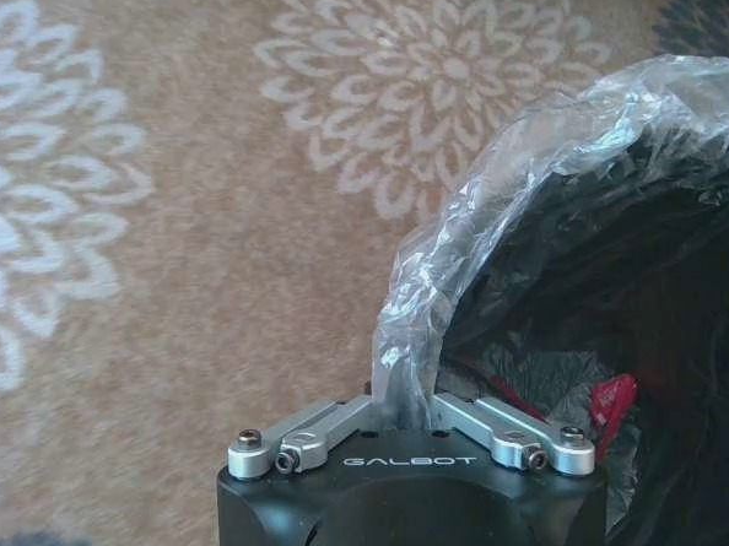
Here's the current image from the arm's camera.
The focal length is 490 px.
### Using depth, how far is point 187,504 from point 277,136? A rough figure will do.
Approximately 35cm.

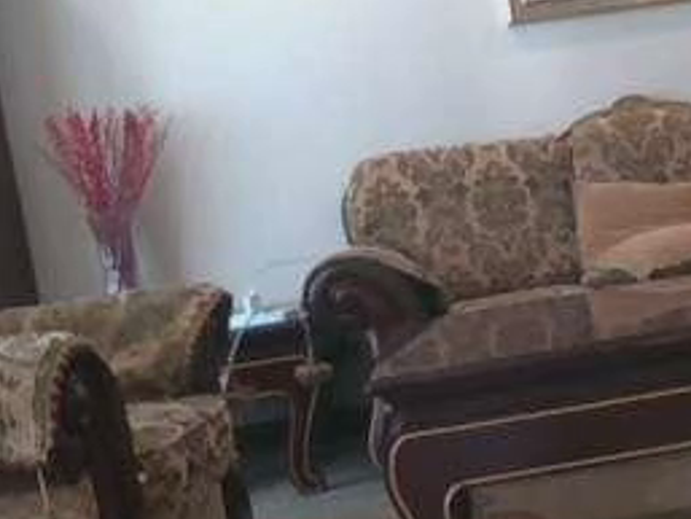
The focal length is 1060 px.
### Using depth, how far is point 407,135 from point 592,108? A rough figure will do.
Approximately 67cm.

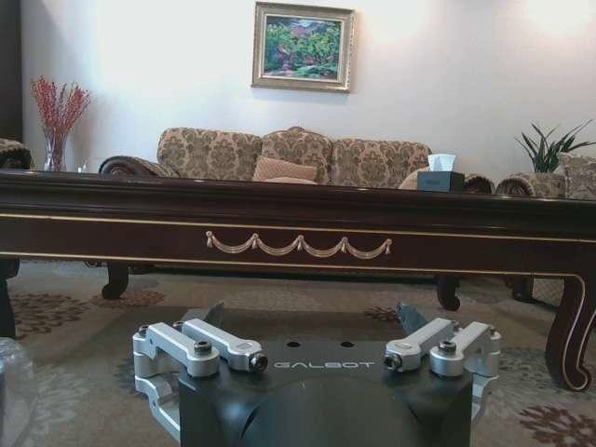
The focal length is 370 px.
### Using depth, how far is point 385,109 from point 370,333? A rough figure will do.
Approximately 218cm.

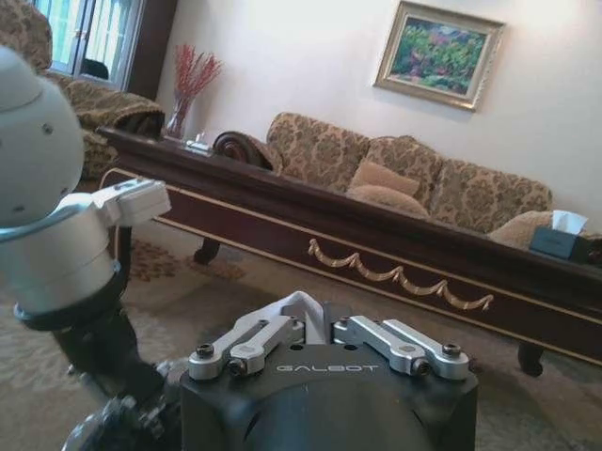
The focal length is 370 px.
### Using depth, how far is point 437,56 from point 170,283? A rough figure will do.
Approximately 256cm.

